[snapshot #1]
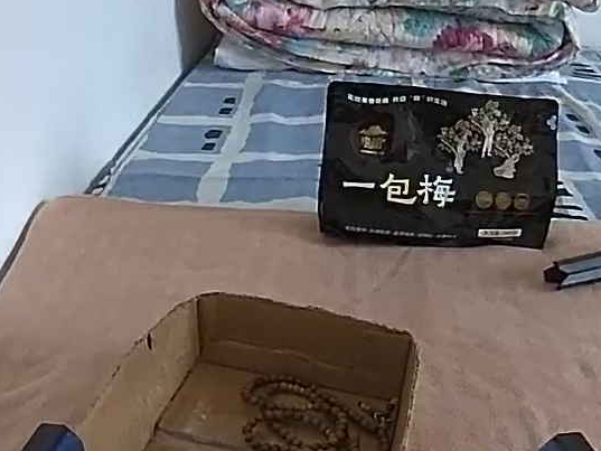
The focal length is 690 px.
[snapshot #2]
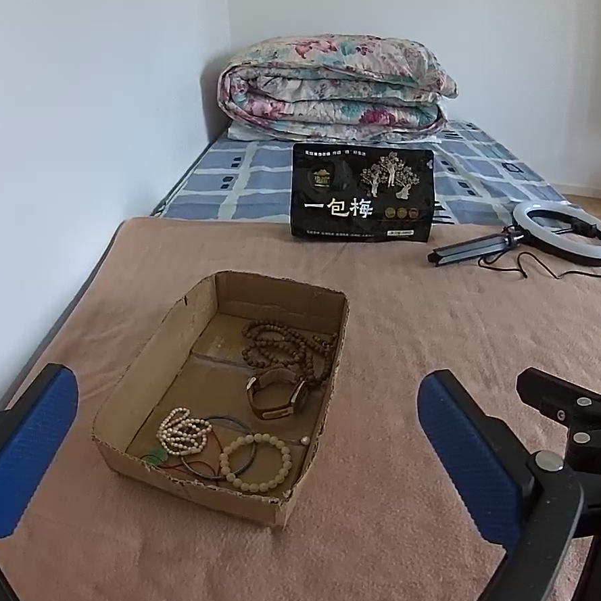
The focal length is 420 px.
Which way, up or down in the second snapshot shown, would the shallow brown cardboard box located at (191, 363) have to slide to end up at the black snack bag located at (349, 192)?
up
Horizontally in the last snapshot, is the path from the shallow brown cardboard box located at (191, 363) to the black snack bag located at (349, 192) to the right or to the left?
right
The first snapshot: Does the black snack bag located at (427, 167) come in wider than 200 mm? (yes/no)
no
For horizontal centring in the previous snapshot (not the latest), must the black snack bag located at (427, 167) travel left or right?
left
